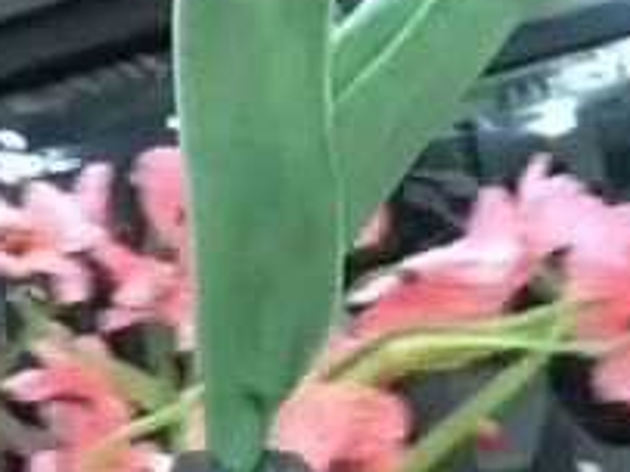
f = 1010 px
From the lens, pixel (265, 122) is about 10cm away.
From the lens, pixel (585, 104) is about 311cm away.
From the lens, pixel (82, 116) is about 327cm away.
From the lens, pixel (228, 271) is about 10cm away.
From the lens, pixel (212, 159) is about 10cm away.
